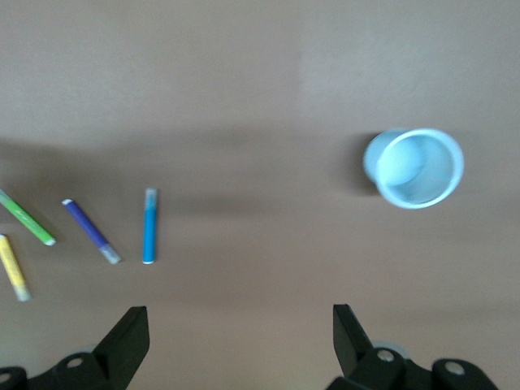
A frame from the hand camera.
Before approaching the blue marker near (150, 195), the arm must first move 16.4 cm left and 2.2 cm up.
Along the tool axis, the blue marker near (150, 195) sits beyond the tool tip by 34.5 cm.
